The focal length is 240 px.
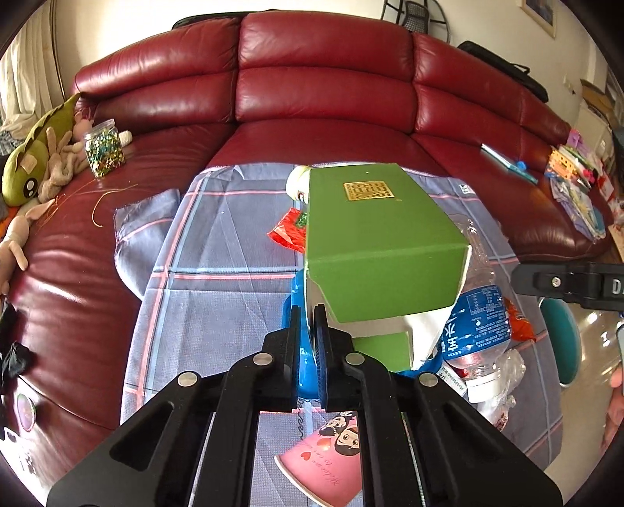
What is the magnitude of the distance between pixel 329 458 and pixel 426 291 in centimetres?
12.4

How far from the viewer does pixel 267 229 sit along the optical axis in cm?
32.9

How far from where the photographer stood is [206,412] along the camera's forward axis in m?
0.06

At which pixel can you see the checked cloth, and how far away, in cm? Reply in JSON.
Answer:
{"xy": [218, 249], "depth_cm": 30.2}

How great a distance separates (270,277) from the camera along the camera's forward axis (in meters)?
0.28

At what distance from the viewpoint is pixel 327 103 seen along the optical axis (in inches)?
29.45

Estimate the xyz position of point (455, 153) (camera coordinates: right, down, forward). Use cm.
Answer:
(56.9, -37.8, 71.9)

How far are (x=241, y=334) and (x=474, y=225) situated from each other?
0.42 m

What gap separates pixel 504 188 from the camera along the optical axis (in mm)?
590

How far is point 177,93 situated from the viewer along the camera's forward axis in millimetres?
680

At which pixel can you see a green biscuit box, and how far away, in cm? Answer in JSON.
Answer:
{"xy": [374, 238], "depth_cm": 9.2}

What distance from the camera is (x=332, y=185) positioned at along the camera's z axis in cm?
13.2

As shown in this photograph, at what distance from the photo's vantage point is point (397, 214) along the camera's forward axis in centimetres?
10.2

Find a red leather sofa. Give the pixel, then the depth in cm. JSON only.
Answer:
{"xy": [324, 89], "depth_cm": 72.8}

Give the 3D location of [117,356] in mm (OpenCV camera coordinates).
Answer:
(-245, 134, 220)

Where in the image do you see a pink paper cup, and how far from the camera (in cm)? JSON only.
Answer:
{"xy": [324, 456], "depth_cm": 11.5}

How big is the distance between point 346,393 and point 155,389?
0.736 ft

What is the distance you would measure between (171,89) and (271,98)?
0.42 meters

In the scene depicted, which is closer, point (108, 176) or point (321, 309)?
point (321, 309)

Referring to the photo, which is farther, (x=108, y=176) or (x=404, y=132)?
(x=404, y=132)
